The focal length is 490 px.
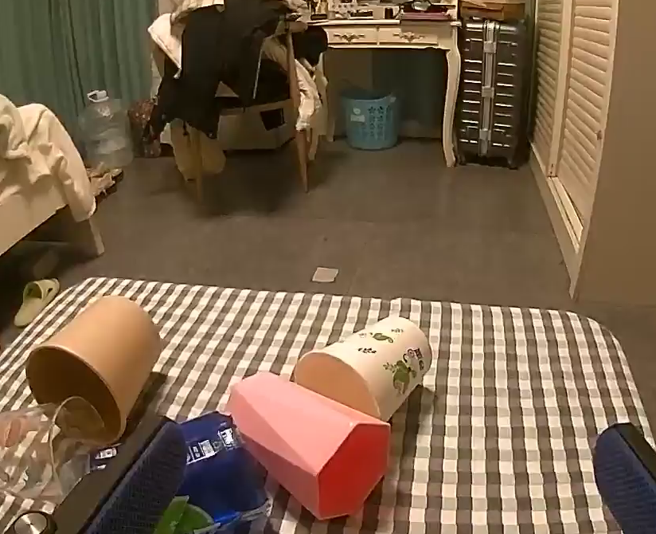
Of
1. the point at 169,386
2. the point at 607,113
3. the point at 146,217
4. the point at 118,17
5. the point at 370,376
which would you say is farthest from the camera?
the point at 118,17

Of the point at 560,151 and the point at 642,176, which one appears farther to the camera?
the point at 560,151

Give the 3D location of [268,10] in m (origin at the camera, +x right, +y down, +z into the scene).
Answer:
(-0.227, -0.879, 1.531)

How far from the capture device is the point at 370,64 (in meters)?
2.477

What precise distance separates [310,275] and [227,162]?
1228mm

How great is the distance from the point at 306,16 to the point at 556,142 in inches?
52.94

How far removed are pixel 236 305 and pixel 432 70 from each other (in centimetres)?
224.3

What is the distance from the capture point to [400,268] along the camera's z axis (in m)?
1.505

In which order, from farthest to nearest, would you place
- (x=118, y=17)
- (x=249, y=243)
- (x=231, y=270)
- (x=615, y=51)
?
1. (x=118, y=17)
2. (x=249, y=243)
3. (x=231, y=270)
4. (x=615, y=51)

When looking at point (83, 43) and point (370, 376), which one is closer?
point (370, 376)

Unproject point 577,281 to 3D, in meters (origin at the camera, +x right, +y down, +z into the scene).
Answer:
(0.689, 0.039, 1.241)

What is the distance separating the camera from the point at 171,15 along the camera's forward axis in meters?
1.571

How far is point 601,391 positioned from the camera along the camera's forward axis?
332mm

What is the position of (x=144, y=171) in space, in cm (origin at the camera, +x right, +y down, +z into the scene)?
(-100.2, -51.1, 250.5)

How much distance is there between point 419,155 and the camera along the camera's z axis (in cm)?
242.6

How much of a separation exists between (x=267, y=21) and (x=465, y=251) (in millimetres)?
1025

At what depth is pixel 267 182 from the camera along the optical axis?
7.282 feet

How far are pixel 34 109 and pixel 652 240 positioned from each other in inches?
75.04

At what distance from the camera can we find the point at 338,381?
299 millimetres

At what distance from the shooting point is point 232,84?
1557 millimetres

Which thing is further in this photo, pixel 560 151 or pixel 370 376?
pixel 560 151

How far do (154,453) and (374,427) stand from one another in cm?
18.8

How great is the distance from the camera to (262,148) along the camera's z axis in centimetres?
252.1
